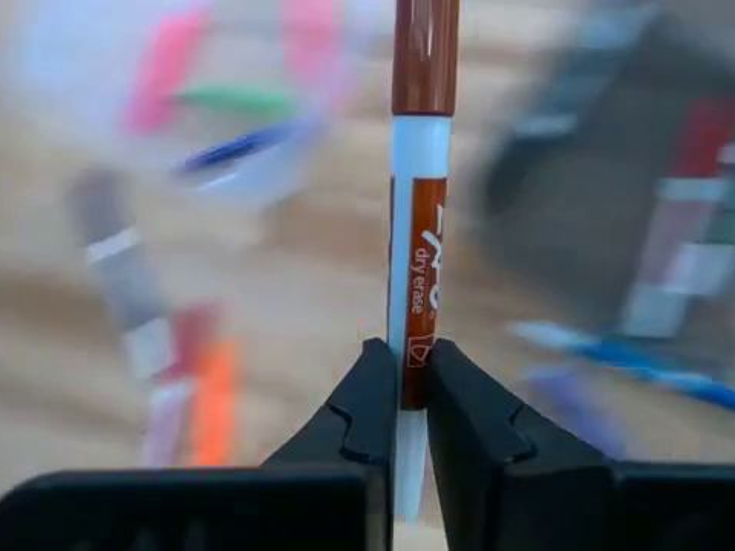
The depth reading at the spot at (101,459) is 0.298 m.
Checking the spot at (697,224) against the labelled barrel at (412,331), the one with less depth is the labelled barrel at (412,331).
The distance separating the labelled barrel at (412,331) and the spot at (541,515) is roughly 0.050 m.
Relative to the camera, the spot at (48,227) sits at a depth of 0.317 m.
